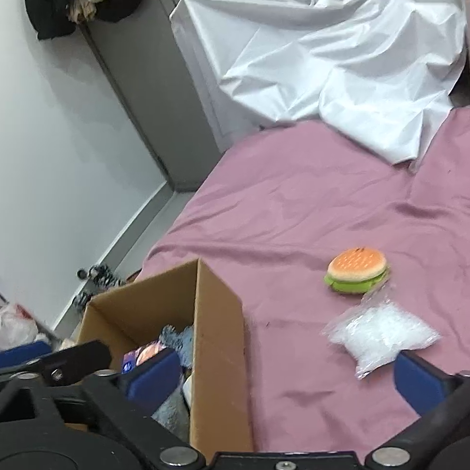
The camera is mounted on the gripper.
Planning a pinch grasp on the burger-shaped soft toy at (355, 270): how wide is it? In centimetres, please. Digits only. 5.9
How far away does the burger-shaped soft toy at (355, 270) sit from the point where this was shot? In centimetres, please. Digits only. 33.7
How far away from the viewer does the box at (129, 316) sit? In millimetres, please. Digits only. 374
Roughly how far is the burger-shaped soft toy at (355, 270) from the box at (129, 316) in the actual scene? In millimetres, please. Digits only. 248
